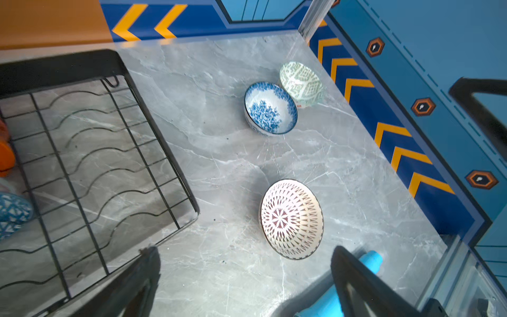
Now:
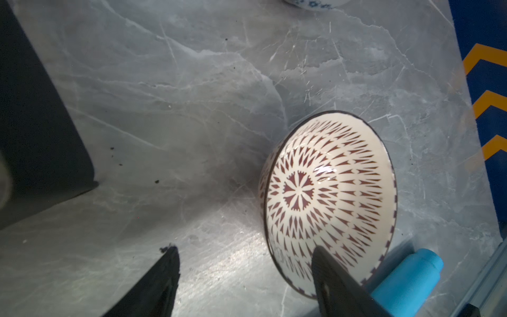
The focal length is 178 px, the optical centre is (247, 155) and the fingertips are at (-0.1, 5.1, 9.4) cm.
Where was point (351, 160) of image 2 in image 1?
[301, 198]
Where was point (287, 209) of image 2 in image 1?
[275, 227]
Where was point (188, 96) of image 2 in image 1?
[224, 180]
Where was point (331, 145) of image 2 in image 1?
[290, 193]
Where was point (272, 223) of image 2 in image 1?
[268, 233]
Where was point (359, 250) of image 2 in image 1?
[309, 243]
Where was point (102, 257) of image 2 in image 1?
[195, 256]
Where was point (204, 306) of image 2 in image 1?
[240, 284]
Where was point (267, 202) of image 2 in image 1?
[264, 224]
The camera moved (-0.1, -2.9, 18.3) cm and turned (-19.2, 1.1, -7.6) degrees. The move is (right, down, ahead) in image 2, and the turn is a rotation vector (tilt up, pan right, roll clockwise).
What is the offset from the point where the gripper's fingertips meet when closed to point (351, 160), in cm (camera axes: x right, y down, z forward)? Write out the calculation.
In image 1: (301, 198)
Lens distortion: small
With the camera's turn undone = (301, 198) rotated by (19.2, -1.1, 7.6) degrees = (294, 144)
Shift in x = 294 - 351 = -57 px
Pixels from centre = 294 - 247 = 47 px
Depth = (focal length · move right - pixels from centre · move ahead) / shift = (178 · (-0.1) - 47 · 18.3) / (-57) = (-17.8 - 860.1) / (-57) = -877.9 / (-57) = 15.4 cm
Right of the camera = (x - centre x) · depth / focal length = (351 - 247) · 15.4 / 178 = 9.0 cm
Down from the camera = (y - centre y) · depth / focal length = (160 - 155) · 15.4 / 178 = 0.4 cm
Offset = (right, down, depth) - fingertips = (9.0, 0.4, 15.4) - (-0.1, 5.1, 9.4) = (9.1, -4.7, 6.0) cm
Between the fingers? no
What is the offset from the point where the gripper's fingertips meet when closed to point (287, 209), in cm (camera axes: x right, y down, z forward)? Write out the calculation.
In image 1: (275, 227)
Lens distortion: small, but non-square pixels can throw off triangulation
Depth ≈ 15.6 cm
Right of the camera ≈ 3.5 cm
Down from the camera ≈ 4.4 cm
Offset = (right, down, depth) - fingertips = (3.5, 4.4, 15.6) - (-0.1, 5.1, 9.4) = (3.6, -0.7, 6.2) cm
Between the fingers? no
